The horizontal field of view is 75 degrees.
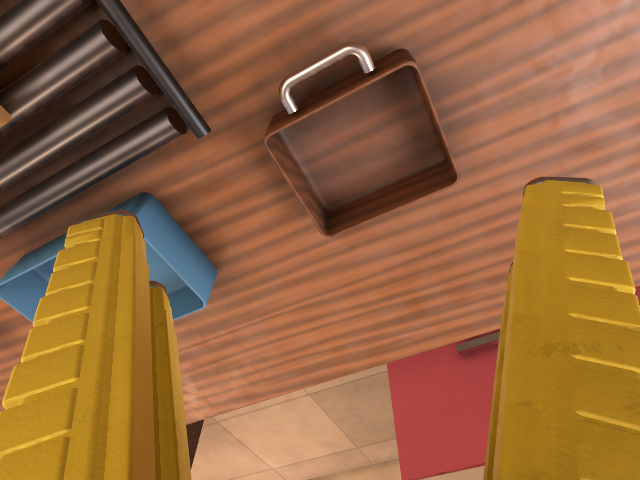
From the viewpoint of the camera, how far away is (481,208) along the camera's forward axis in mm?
448

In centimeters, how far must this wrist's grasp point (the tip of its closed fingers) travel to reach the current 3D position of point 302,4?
27.4

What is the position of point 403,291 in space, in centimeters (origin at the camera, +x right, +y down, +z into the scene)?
(10.4, 6.4, 52.1)

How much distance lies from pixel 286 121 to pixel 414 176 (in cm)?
14.3

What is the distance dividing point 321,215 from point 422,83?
16.1 centimetres

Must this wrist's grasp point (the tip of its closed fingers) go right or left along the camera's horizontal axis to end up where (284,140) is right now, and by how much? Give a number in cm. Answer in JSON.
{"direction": "left", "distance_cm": 3.7}

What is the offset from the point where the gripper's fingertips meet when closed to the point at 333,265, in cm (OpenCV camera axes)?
(1.3, 2.8, 35.2)

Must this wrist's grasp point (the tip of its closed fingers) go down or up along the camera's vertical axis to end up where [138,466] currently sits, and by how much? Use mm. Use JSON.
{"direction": "down", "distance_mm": 34}

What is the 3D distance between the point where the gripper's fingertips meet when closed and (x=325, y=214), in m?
0.296

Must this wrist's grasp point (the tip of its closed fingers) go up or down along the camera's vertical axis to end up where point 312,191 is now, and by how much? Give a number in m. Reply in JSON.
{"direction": "up", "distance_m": 0.053}

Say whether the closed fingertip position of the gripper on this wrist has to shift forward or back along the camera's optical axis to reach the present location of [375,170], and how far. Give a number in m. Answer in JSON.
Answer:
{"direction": "forward", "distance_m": 0.275}

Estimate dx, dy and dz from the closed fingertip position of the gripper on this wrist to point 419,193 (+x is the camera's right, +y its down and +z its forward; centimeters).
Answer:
(9.0, -4.6, 24.5)

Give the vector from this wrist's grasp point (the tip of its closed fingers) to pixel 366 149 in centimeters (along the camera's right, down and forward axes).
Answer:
(4.2, -9.1, 26.2)

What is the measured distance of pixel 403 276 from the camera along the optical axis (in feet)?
1.661

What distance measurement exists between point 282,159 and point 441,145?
15.3cm

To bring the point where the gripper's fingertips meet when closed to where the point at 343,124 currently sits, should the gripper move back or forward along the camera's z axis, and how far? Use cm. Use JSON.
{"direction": "forward", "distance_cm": 24.8}

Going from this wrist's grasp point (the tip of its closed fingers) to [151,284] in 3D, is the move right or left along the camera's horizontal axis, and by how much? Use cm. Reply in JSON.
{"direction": "left", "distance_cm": 6.5}

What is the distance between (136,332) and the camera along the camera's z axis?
0.092 meters

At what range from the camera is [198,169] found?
1.407ft

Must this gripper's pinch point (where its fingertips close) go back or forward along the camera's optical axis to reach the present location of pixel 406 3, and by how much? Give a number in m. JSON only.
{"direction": "forward", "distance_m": 0.191}
